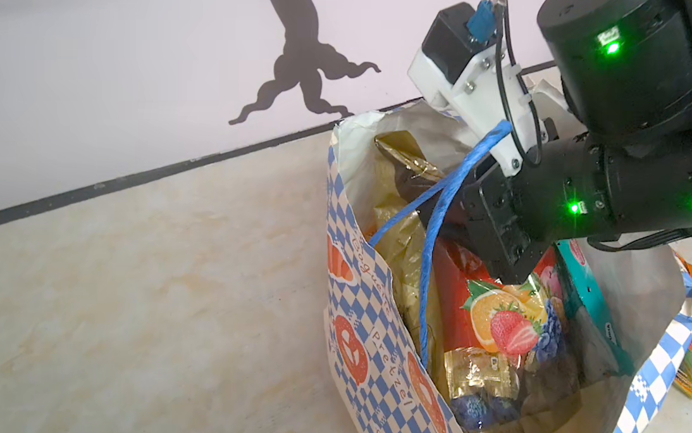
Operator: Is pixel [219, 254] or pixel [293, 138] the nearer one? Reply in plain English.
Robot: The nearer one is pixel [219, 254].
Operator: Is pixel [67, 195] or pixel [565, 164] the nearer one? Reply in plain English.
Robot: The nearer one is pixel [565, 164].
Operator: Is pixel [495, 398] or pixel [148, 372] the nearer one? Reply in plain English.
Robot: The nearer one is pixel [495, 398].
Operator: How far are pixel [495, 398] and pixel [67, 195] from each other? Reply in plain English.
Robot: The distance is about 646 millimetres.
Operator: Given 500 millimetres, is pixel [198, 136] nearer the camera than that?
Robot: No
